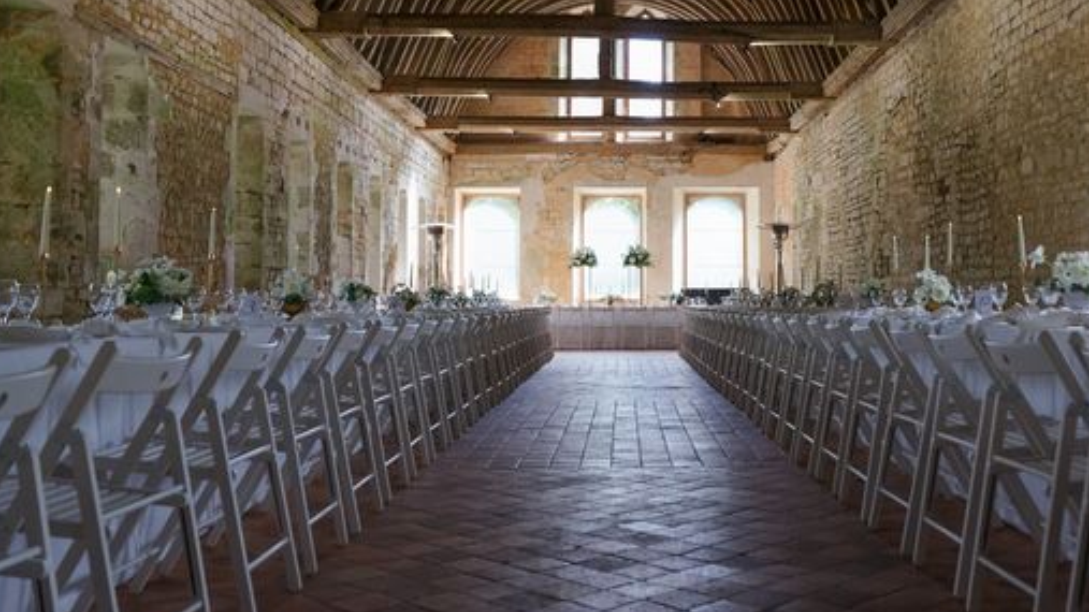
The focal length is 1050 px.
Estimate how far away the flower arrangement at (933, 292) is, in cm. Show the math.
Endpoints: (932, 268), (932, 311)
Physical span ≈ 24.1 cm
Apparent span = 311 − 268 = 43 px
Distance from the camera = focal length × physical span / apparent span = 1050 × 24.1 / 43 = 588.5 cm
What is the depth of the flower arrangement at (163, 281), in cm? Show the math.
Endpoints: (125, 284), (193, 284)
Physical span ≈ 27.6 cm
Apparent span = 193 − 125 = 68 px
Distance from the camera = focal length × physical span / apparent span = 1050 × 27.6 / 68 = 426.2 cm
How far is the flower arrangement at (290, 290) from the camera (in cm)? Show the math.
Endpoints: (292, 268), (292, 317)
Physical span ≈ 26.5 cm
Apparent span = 317 − 268 = 49 px
Distance from the camera = focal length × physical span / apparent span = 1050 × 26.5 / 49 = 567.9 cm
